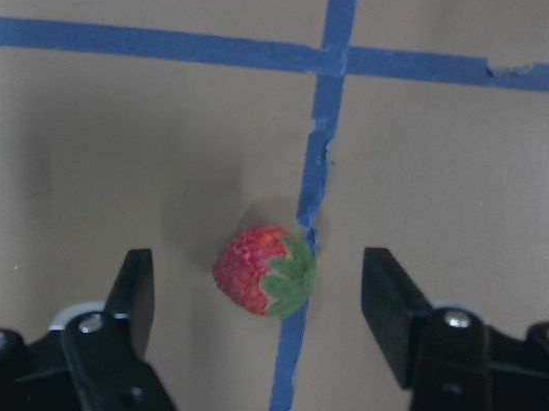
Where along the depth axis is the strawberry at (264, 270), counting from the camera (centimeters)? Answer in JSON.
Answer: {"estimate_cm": 16}
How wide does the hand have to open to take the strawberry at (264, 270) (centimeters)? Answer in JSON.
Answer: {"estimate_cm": 3}
